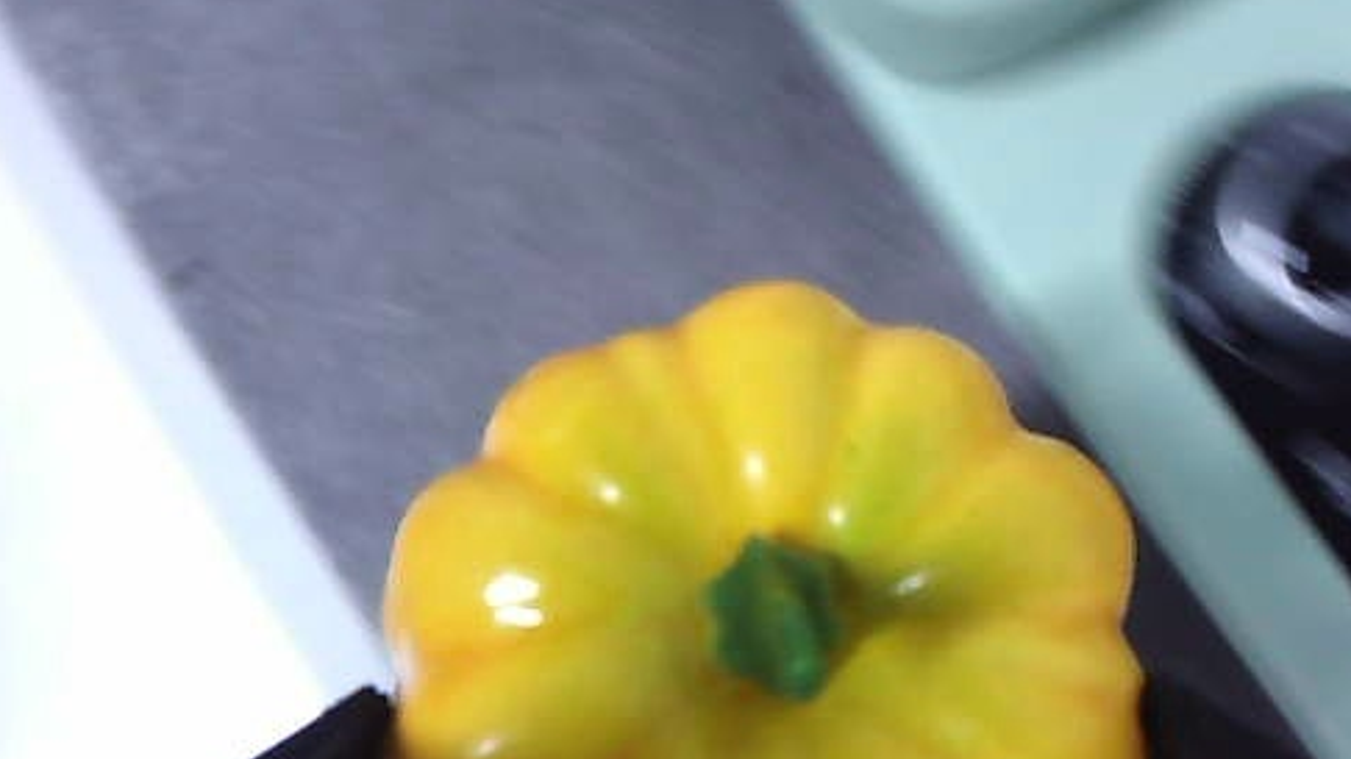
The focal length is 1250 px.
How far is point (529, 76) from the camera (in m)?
0.274
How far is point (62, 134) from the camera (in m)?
0.289
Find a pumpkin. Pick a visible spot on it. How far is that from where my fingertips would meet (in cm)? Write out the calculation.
Where the fingertips would meet: pixel (771, 725), depth ≈ 12.3 cm
Pumpkin: pixel (768, 665), depth ≈ 10.2 cm
Forward = object depth - fingertip depth = 10.2 - 12.3 = -2.1 cm
Right of the fingertips ≈ 0.0 cm
Down from the fingertips ≈ -1.0 cm
Straight-line distance = √(forward² + right² + down²) = √((-2.1)² + 0.0² + (-1.0)²) = 2.3 cm
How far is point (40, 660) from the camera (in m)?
0.281
